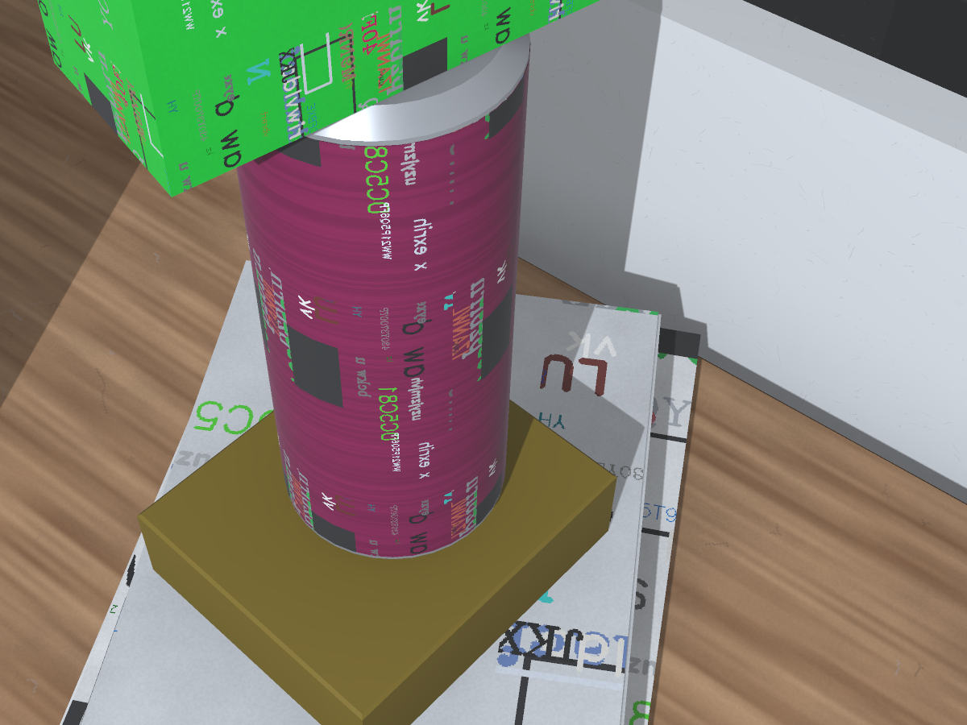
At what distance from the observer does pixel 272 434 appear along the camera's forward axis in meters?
0.35

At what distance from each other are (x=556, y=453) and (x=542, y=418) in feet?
0.13

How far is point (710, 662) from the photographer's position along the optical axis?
0.38 meters

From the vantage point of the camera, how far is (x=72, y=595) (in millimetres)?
384

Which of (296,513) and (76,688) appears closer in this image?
(296,513)

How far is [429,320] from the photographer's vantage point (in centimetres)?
25.7

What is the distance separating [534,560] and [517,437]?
0.03 m

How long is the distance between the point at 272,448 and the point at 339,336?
0.09 metres

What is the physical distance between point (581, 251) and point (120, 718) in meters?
0.22

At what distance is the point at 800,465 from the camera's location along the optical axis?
417 mm

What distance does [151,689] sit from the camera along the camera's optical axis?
33.0 centimetres

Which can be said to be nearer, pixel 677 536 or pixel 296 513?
pixel 296 513

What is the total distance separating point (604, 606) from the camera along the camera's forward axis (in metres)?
0.35

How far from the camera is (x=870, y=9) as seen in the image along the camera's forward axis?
159.2cm

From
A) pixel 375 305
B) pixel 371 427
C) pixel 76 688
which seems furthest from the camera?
pixel 76 688

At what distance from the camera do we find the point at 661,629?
0.38 m

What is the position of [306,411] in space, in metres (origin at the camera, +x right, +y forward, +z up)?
(-0.036, 0.285, -0.010)

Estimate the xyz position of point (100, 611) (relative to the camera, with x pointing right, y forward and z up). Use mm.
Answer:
(-105, 381, -68)

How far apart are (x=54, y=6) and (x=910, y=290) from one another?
259 mm

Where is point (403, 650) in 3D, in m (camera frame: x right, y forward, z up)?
(-0.018, 0.309, -0.064)

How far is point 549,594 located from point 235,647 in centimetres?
7.8

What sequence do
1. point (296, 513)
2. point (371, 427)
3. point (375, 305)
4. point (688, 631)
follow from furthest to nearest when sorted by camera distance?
point (688, 631)
point (296, 513)
point (371, 427)
point (375, 305)
